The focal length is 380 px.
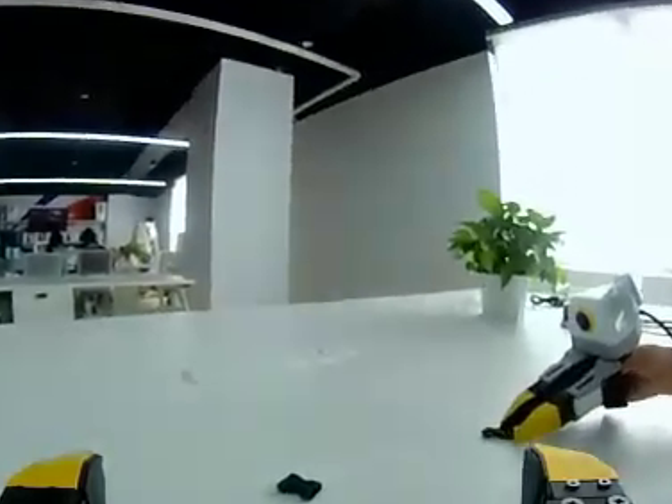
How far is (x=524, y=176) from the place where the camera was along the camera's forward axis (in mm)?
2468

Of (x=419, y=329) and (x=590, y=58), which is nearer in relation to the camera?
(x=419, y=329)

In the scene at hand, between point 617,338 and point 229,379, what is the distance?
49.9 centimetres

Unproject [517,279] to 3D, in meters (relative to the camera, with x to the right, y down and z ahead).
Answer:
(0.532, 0.073, 1.016)

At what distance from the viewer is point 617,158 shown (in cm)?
189.9

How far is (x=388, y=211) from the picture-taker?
3412 mm

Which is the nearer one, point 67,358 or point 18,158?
point 67,358

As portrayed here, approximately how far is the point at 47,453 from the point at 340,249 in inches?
144.64

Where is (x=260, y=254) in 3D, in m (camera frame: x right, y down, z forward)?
(-0.679, 0.022, 3.352)

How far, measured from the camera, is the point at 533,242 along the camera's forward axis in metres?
1.005

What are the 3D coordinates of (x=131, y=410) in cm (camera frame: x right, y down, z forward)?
(-23.3, 18.0, 36.0)

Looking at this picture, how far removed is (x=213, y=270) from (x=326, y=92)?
2.313 m

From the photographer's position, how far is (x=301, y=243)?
4373mm

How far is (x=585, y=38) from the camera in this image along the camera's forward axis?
1.943m

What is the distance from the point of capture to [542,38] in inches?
87.17

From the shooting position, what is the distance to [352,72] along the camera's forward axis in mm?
3411

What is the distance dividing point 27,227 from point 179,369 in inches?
209.98

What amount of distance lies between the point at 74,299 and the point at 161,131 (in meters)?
3.230

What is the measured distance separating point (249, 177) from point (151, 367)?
2922mm

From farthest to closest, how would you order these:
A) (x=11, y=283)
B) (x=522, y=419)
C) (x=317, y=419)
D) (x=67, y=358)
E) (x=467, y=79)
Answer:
(x=467, y=79) → (x=11, y=283) → (x=67, y=358) → (x=317, y=419) → (x=522, y=419)

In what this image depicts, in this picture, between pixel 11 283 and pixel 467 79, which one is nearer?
pixel 11 283

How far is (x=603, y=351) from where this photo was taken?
32.7cm

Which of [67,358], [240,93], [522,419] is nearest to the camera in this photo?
[522,419]
